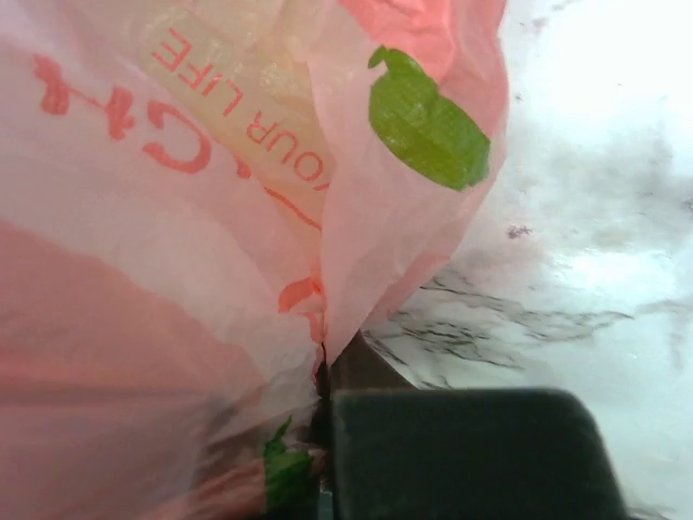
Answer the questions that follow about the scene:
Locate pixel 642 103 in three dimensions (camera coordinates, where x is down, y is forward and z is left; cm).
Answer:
(-4.8, 12.7, -8.9)

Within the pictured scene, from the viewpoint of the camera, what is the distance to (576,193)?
0.14 meters

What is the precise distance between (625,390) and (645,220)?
6.1 cm

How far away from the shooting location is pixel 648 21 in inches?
4.80

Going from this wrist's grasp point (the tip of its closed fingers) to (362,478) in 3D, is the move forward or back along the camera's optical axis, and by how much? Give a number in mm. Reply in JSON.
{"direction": "back", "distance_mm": 119}

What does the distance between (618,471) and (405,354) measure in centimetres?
9.0

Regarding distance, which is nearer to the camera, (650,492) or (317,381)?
(317,381)

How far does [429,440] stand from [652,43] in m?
0.14

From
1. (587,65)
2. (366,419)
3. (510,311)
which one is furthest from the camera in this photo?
(510,311)

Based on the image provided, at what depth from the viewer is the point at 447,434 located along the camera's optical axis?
0.105 feet

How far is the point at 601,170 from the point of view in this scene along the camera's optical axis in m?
0.14

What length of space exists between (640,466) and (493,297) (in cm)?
8.4

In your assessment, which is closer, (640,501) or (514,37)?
(514,37)

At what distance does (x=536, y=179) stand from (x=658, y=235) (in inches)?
1.65

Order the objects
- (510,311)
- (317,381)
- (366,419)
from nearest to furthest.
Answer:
(366,419) < (317,381) < (510,311)

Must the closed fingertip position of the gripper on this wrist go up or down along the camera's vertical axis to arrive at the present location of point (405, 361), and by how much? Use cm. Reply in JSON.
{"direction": "down", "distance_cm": 2.1}

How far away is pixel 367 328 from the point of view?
17.2 cm

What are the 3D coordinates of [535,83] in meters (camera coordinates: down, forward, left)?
(-0.057, 0.134, -0.059)

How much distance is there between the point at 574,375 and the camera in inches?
6.09

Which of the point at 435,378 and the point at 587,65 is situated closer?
the point at 587,65

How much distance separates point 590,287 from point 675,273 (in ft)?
0.08

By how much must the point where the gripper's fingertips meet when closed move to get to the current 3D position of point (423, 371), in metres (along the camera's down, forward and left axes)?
(0.024, 0.023, -0.036)

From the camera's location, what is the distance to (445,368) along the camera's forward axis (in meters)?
0.17

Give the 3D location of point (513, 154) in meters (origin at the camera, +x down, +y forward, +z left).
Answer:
(-0.036, 0.142, -0.055)

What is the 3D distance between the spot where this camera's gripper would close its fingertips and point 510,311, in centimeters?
6.5

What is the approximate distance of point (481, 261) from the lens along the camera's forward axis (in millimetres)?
154

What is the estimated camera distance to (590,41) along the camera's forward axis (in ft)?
0.42
